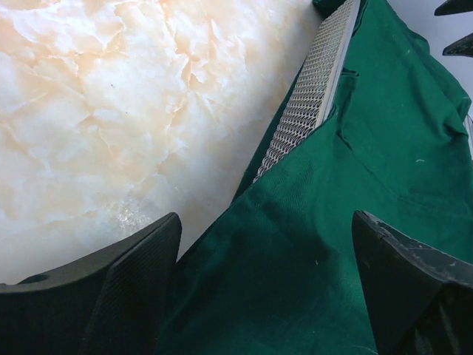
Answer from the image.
The estimated depth of the green cloth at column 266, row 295 from the camera is 138 millimetres.
